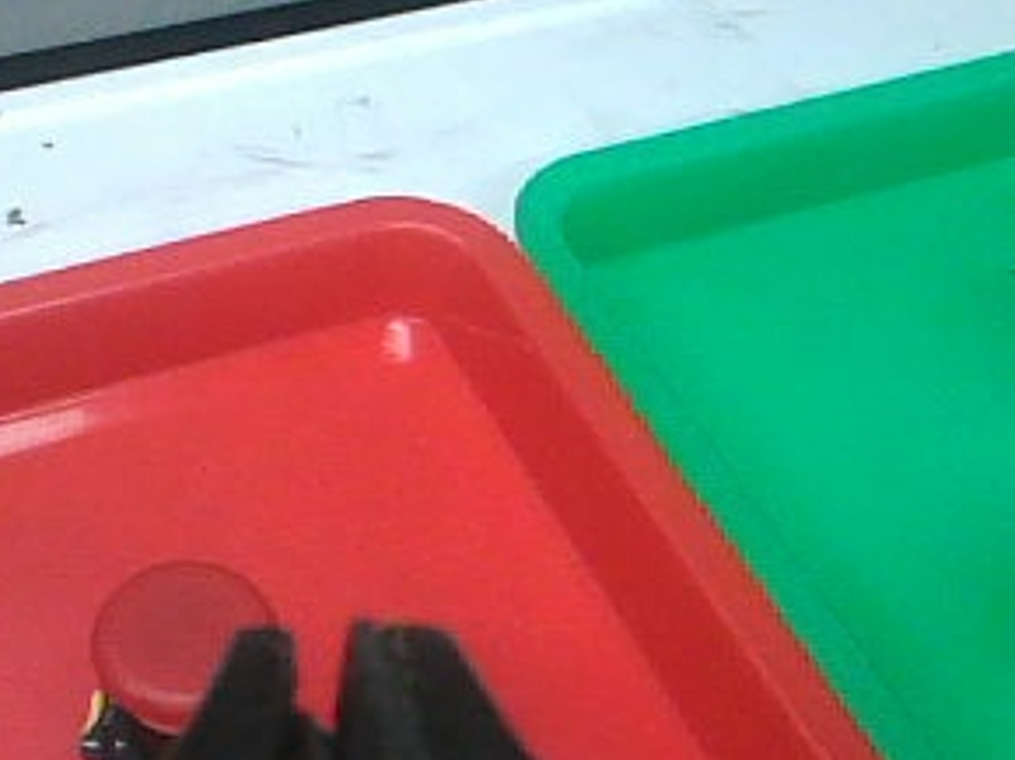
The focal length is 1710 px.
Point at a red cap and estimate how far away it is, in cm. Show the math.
Pixel: (162, 632)
Edge pixels: (116, 699), (226, 567)
Size in pixels = √((226 - 116)² + (699 - 567)²) = 172 px
Real size ≈ 3.6 cm
Distance = focal length · real size / size in pixels = 1710 · 3.6 / 172 = 35.8 cm
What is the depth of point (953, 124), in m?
0.58
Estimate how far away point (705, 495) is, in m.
0.45
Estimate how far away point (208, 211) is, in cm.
55.0
